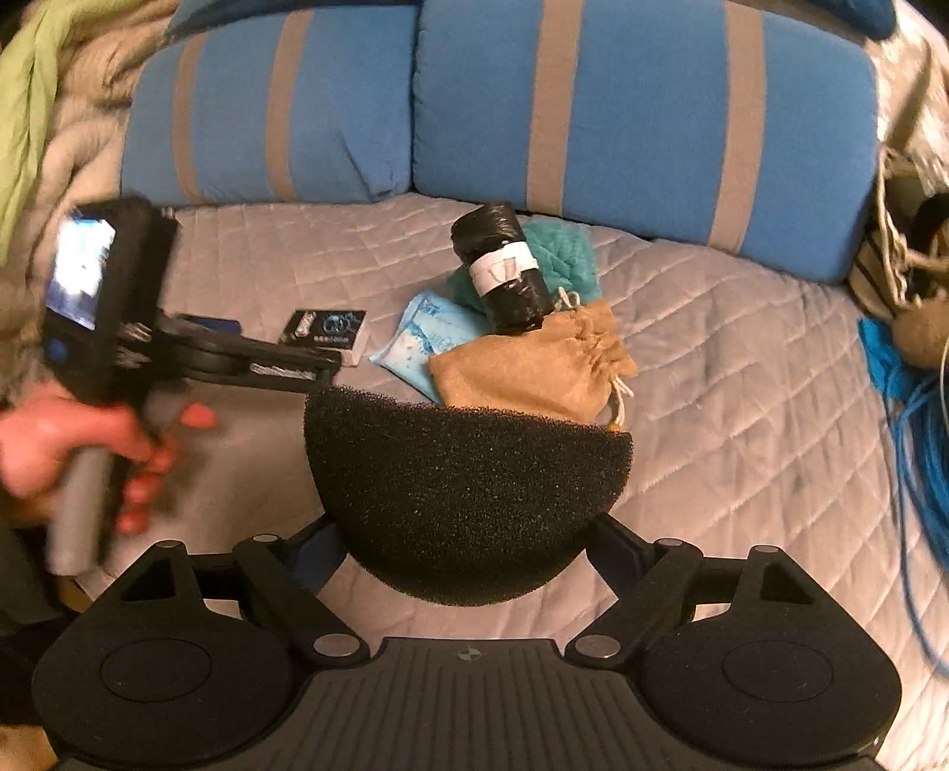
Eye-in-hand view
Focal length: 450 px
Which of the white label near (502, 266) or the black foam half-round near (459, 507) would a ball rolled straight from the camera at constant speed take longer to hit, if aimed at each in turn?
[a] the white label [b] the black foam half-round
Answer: [a] the white label
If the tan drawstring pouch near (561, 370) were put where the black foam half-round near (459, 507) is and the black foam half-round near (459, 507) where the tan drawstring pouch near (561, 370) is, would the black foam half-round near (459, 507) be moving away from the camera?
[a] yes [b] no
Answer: [a] yes
